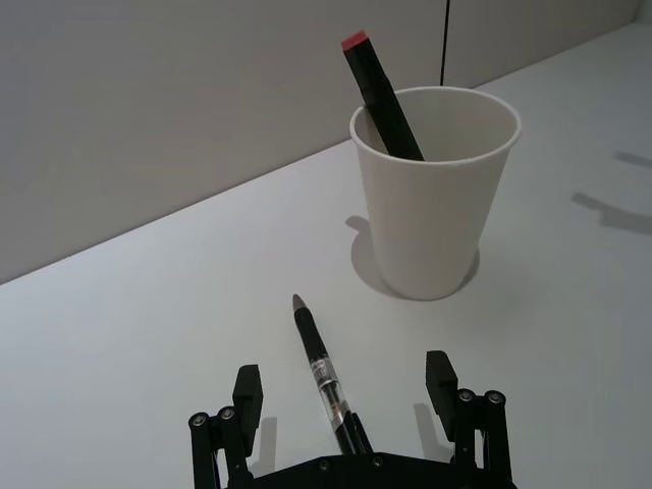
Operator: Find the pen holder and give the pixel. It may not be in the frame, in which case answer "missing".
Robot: <432, 199>
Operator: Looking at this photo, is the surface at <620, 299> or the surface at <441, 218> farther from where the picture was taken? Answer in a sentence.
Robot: My answer is the surface at <620, 299>.
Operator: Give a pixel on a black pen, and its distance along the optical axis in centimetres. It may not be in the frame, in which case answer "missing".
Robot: <317, 363>, 25 cm
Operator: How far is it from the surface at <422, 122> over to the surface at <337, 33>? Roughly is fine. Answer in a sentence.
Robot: My estimate is 17 cm.
